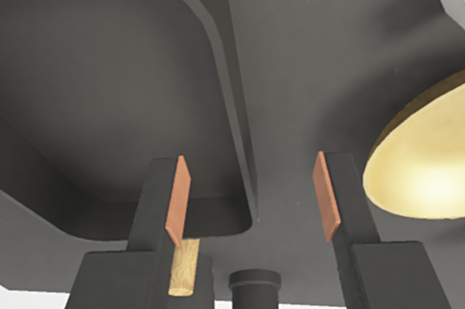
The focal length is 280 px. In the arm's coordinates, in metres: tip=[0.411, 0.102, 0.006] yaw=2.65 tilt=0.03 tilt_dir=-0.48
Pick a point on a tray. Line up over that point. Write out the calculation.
Tray: pixel (97, 80)
Spot straight below the gripper: (251, 81)
Error right in the picture ≈ -0.092 m
Error up in the picture ≈ 0.005 m
Picture right, in the arm's axes = (cos(yaw), sin(yaw)) = (cos(2.65), sin(2.65)) = (-0.882, 0.472)
Picture up, in the arm's axes = (-sin(yaw), cos(yaw)) = (-0.472, -0.882)
Move = error right × picture right + error up × picture up = -0.092 × (-0.882, 0.472) + 0.005 × (-0.472, -0.882) = (0.079, -0.048) m
Target = tip + move = (0.411, 0.102) + (0.079, -0.048) = (0.490, 0.054) m
Length of the move = √(0.079² + (-0.048)²) = 0.092 m
Lined up to begin with (within 0.02 m)? 0.092 ≥ 0.02, so no
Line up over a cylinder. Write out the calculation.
Cylinder: pixel (184, 268)
Spot straight below the gripper: (251, 81)
Error right in the picture ≈ -0.072 m
Error up in the picture ≈ -0.201 m
Picture right, in the arm's axes = (cos(yaw), sin(yaw)) = (cos(2.65), sin(2.65)) = (-0.882, 0.472)
Picture up, in the arm's axes = (-sin(yaw), cos(yaw)) = (-0.472, -0.882)
Move = error right × picture right + error up × picture up = -0.072 × (-0.882, 0.472) + (-0.201) × (-0.472, -0.882) = (0.158, 0.143) m
Target = tip + move = (0.411, 0.102) + (0.158, 0.143) = (0.569, 0.245) m
Length of the move = √(0.158² + 0.143²) = 0.213 m
Lined up to begin with (within 0.02 m)? 0.213 ≥ 0.02, so no
